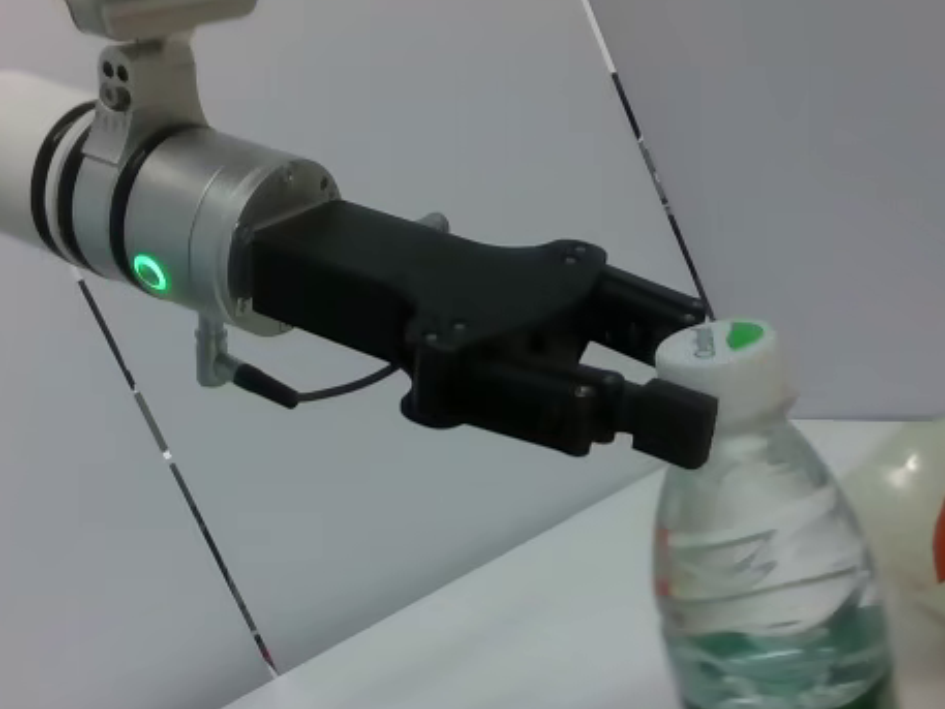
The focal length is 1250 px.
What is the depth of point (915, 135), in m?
0.679
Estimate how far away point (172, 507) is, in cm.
83.8
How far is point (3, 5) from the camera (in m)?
0.789
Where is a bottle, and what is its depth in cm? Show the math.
Position in the image: (793, 658)
Edges: (665, 653), (884, 609)
Apparent size = √((884 - 665)² + (653 - 609)²) = 223 px
Actual size ≈ 6.0 cm
Depth = focal length × actual size / apparent size = 1250 × 6.0 / 223 = 33.6 cm
